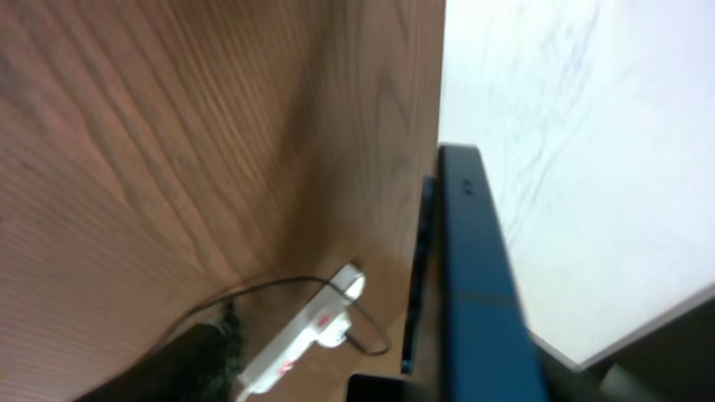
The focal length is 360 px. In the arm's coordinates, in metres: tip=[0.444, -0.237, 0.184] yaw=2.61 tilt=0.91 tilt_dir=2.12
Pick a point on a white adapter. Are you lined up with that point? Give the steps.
White adapter: pixel (321, 323)
Where the gripper would land if lowered straight down: (72, 81)
Offset right in the image ~ 0.088 m
Offset up in the image ~ -0.362 m
Image right, in the arm's axes = (cos(yaw), sin(yaw)) = (cos(2.61), sin(2.61)) = (-0.862, 0.507)
Image up, in the arm's axes = (-sin(yaw), cos(yaw)) = (-0.507, -0.862)
Move = offset right * image right + offset up * image up = 0.088 * (-0.862, 0.507) + (-0.362) * (-0.507, -0.862) = (0.108, 0.357) m
New position = tip + move = (0.444, -0.237) + (0.108, 0.357) = (0.552, 0.120) m
Length of the move = sqrt(0.108**2 + 0.357**2) = 0.373 m
Lined up (within 0.02 m)? 0.373 >= 0.02, so no
